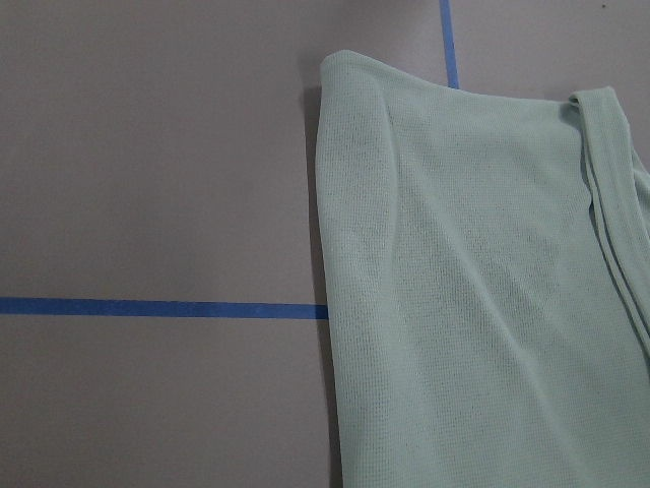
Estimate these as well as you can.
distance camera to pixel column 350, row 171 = 358 mm.
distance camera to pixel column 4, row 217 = 293 mm.
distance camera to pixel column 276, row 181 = 343 mm.
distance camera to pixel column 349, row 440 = 300 mm.
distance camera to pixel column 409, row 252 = 349 mm.
